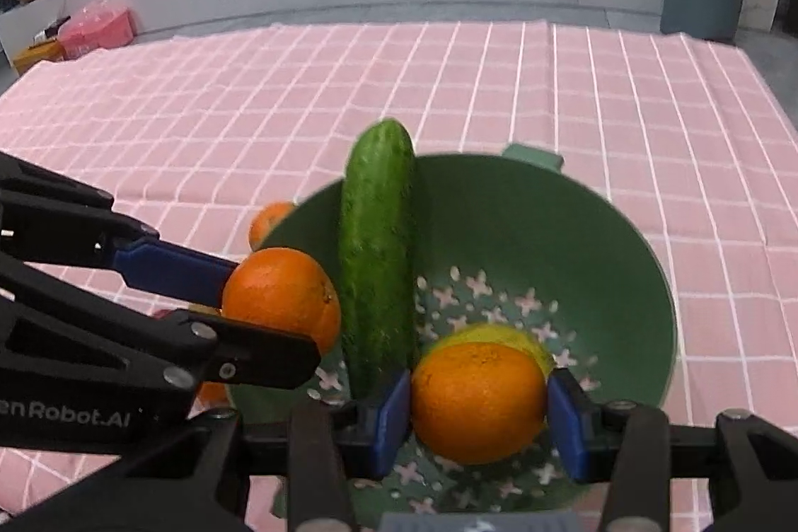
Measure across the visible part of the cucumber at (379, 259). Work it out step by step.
Physical span ≈ 3.4 cm
Edge pixels: (339, 259), (413, 260)
Apparent span = sqrt((413 - 339)^2 + (260 - 259)^2) = 74 px
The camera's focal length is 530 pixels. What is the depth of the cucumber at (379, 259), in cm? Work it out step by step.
Distance = focal length * physical span / apparent span = 530 * 3.4 / 74 = 24.4 cm
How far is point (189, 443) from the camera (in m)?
0.085
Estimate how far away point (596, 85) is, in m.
0.479
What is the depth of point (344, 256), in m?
0.240
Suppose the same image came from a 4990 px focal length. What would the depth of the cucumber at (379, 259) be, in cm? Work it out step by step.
Distance = focal length * physical span / apparent span = 4990 * 3.4 / 74 = 229.3 cm
